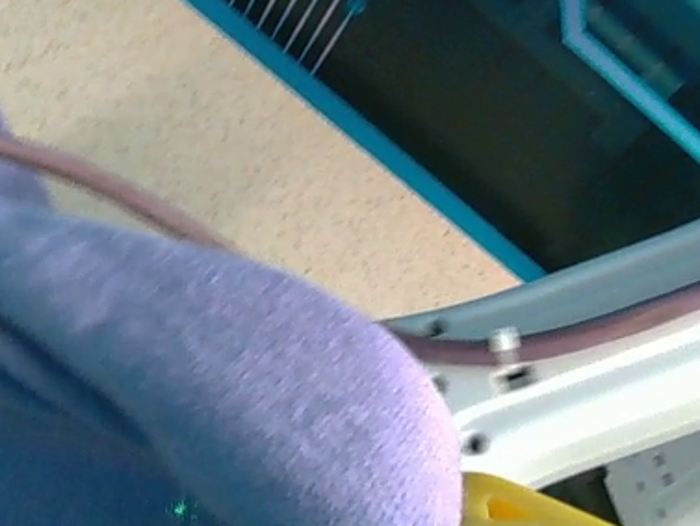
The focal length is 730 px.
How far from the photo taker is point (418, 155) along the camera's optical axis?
763 mm

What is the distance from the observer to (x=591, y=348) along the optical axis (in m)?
0.182

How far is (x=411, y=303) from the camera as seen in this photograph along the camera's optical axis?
632 millimetres

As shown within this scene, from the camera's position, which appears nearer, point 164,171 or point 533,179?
point 164,171

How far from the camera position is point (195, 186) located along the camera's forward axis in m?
0.589

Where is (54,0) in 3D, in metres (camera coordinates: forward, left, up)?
(0.633, 0.247, 0.221)

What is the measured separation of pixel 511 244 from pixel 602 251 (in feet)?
0.318

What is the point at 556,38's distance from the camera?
0.632 m

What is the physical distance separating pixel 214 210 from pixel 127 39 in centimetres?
18.7

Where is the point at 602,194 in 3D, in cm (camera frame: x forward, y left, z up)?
(69.2, -25.0, 6.8)

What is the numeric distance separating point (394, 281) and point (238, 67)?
10.11 inches

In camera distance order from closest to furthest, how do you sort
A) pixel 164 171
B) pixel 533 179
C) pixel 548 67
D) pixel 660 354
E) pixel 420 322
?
pixel 660 354, pixel 420 322, pixel 164 171, pixel 548 67, pixel 533 179

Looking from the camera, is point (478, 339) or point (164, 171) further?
point (164, 171)

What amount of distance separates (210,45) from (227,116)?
0.091 m

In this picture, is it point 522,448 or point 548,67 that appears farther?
point 548,67

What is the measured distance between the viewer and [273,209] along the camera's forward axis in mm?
618

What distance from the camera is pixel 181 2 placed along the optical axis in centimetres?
71.4

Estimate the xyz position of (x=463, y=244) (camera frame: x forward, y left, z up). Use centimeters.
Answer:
(71.4, -11.3, 1.9)

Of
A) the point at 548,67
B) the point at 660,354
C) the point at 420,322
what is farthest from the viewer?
the point at 548,67

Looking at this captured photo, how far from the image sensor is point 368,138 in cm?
75.1

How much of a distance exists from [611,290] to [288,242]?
16.95 inches

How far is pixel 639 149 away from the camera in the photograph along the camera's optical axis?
65.2 cm

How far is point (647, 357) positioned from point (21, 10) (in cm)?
59.3
